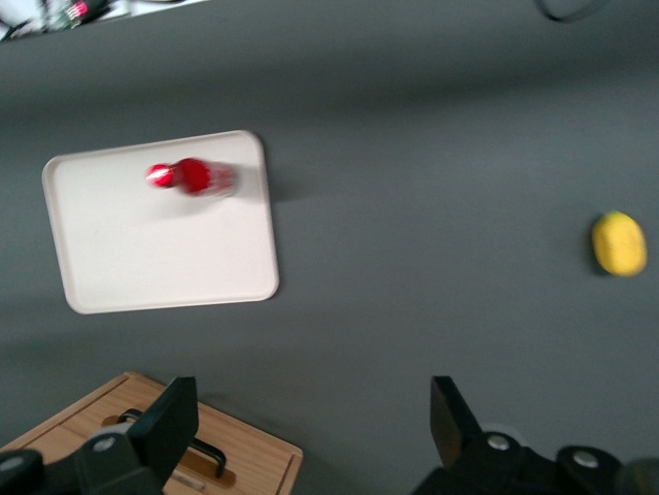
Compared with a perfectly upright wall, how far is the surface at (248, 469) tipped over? ~3 deg
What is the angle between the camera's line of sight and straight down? ~11 deg
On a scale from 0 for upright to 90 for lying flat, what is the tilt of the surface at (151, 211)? ~90 deg
